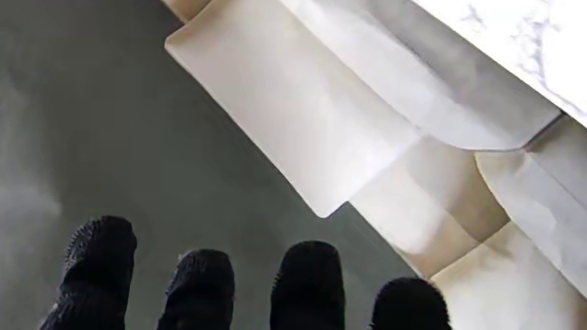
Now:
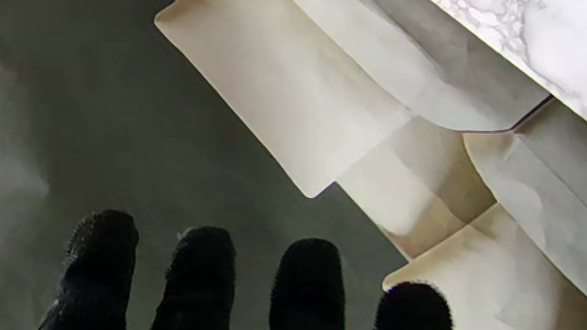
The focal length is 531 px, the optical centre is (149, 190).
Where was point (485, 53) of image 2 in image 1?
[496, 73]
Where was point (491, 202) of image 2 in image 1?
[505, 221]
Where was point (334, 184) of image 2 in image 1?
[346, 204]
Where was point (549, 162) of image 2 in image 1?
[562, 180]
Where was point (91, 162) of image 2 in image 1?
[103, 184]
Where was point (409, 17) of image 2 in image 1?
[418, 39]
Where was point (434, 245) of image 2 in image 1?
[448, 263]
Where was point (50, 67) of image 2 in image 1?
[62, 90]
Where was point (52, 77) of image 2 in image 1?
[64, 100]
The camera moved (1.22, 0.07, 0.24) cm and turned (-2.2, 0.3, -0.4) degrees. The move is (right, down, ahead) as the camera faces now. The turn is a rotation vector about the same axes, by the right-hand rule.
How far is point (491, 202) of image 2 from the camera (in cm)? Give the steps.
Same point in image 1: (505, 221)
Lens distortion: small
Without the rotation = (505, 221) rotated by (2.2, -0.3, 0.4) degrees = (500, 203)
Disparity in x = 500 - 491 = 9 px, too small to triangulate
Depth by eye ≈ 56.3 cm
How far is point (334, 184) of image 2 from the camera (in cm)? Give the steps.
Same point in image 1: (346, 204)
Lens distortion: small
Without the rotation = (346, 204) rotated by (2.2, -0.3, 0.4) degrees = (343, 185)
Disparity in x = 343 - 334 = 9 px, too small to triangulate
Depth by eye ≈ 62.8 cm
